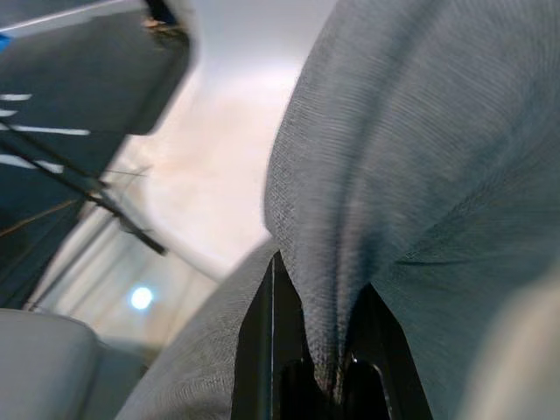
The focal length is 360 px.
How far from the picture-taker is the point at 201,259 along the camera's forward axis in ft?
1.947

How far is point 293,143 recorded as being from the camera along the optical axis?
87mm

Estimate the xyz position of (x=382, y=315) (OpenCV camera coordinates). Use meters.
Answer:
(0.020, 0.022, 0.070)

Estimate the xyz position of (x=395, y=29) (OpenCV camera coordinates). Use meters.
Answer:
(0.027, -0.041, 0.081)

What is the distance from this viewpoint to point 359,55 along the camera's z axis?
82 millimetres

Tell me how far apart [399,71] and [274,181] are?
0.129ft

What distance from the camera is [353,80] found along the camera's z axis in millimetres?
81

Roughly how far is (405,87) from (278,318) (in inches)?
2.24

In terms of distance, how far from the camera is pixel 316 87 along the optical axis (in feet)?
0.287

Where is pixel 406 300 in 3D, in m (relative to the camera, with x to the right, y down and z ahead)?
(0.040, 0.030, 0.112)

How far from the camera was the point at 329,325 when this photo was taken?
6.9 centimetres

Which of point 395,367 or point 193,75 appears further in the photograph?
point 193,75

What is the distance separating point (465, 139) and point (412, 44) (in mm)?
25

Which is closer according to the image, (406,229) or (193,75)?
(406,229)

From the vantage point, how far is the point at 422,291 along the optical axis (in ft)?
0.380

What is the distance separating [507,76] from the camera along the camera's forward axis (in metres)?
0.081

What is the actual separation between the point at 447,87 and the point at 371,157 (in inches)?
0.96

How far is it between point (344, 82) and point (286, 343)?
0.058 meters

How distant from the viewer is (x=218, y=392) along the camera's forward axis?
8.6cm
